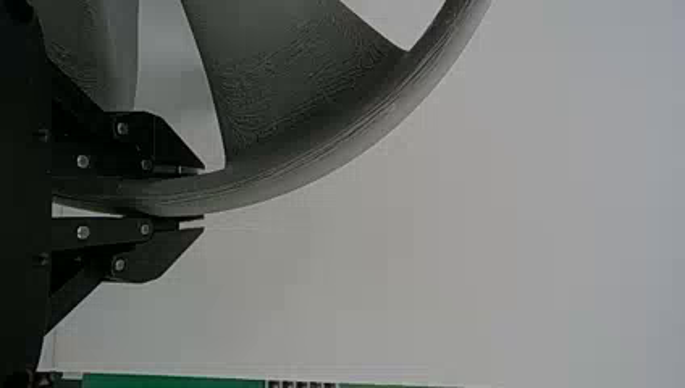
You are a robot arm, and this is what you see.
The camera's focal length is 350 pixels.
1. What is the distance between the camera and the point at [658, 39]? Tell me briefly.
Roughly 32.9 centimetres.
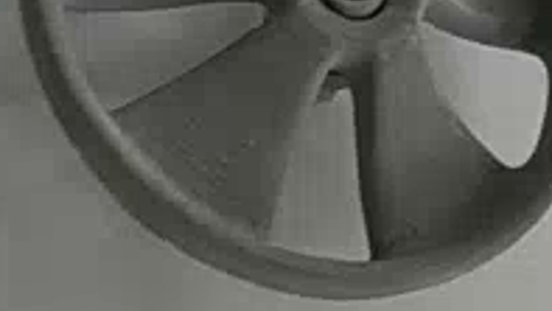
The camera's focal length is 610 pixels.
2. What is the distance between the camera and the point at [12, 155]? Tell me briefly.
Roughly 35.1 centimetres.
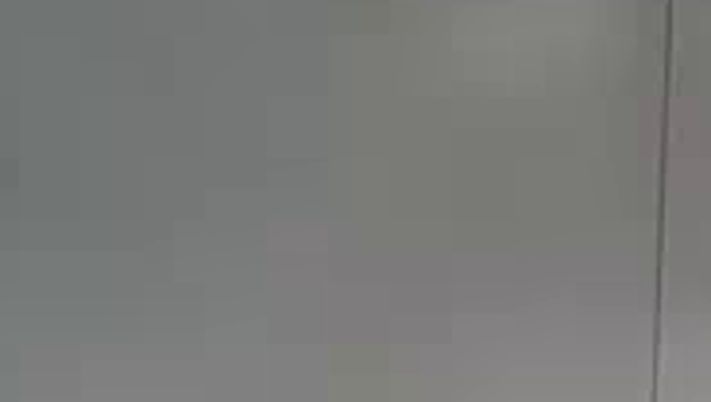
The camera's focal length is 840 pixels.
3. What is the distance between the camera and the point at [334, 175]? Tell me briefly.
Roughly 40.8 centimetres.
